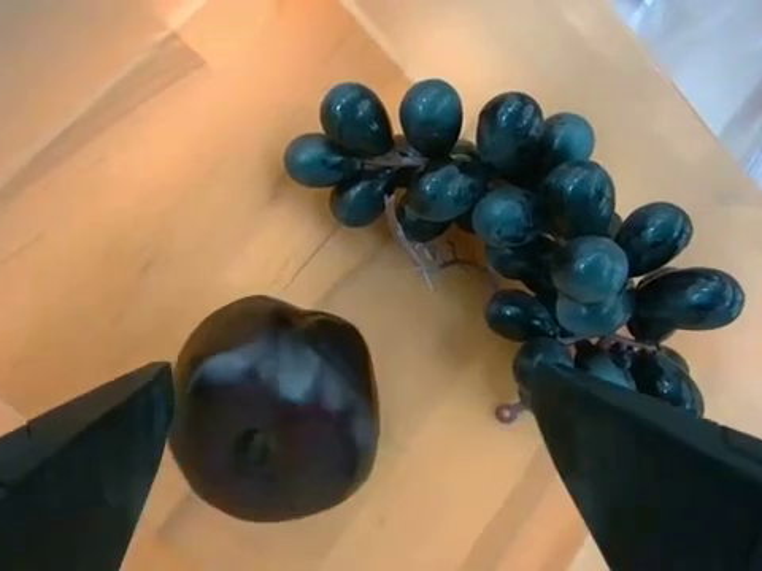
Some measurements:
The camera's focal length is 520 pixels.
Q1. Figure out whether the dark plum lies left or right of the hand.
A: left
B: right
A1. A

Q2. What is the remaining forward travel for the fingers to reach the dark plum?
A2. 0.6 cm.

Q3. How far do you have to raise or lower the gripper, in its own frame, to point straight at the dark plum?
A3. 1.2 cm down.

